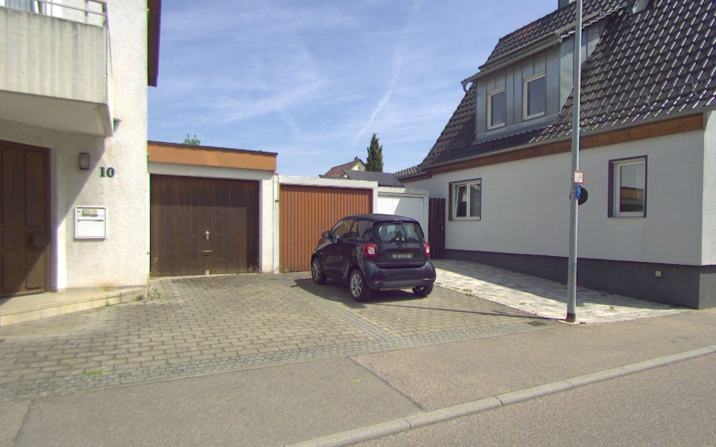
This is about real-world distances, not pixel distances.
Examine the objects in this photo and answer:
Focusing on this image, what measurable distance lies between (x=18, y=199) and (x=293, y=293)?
435cm

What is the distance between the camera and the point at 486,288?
9.57 m

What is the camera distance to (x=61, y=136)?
725 cm

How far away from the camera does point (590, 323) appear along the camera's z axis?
678 cm

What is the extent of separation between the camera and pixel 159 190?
10250 millimetres

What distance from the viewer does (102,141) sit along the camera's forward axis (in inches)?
295

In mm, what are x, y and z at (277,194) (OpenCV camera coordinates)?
(-2015, -693, 11314)

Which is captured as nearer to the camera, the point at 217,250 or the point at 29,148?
the point at 29,148

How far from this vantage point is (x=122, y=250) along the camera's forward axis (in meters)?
7.62

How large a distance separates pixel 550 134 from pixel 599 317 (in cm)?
588

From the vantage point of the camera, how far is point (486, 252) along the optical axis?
14.0 metres

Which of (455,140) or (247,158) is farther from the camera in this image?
(455,140)

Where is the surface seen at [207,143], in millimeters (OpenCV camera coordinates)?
(-3433, -1750, 10415)

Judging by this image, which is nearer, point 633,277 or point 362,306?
point 362,306

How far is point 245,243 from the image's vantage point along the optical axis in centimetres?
1118

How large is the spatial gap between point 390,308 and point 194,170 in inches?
227

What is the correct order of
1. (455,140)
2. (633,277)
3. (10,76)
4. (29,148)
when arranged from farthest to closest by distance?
(455,140) → (633,277) → (29,148) → (10,76)

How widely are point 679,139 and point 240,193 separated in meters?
9.93

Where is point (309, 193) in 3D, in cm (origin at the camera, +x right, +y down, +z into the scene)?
(-126, -74, 1168)

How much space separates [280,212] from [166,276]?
10.00 ft

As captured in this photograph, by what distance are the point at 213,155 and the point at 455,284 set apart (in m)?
6.20

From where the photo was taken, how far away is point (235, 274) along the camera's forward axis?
10068 mm

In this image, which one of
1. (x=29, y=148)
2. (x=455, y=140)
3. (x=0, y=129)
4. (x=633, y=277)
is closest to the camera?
(x=0, y=129)
